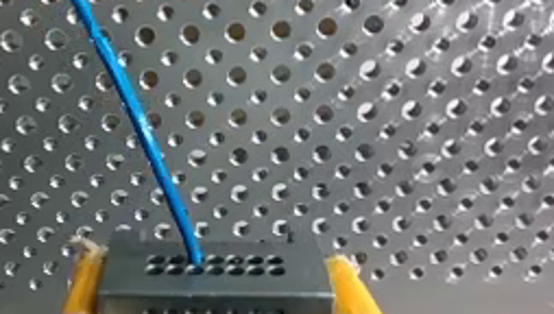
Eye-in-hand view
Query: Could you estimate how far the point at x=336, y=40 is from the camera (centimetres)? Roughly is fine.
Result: The point at x=336, y=40 sits about 30 cm away.
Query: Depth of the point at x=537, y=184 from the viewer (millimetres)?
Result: Maybe 335 mm.
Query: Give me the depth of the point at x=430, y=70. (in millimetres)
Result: Close to 306 mm.
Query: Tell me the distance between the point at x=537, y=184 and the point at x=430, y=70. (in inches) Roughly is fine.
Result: They're about 3 in apart.
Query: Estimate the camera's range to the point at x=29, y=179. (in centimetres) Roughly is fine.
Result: 31 cm from the camera.
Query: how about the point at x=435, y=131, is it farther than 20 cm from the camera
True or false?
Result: True.
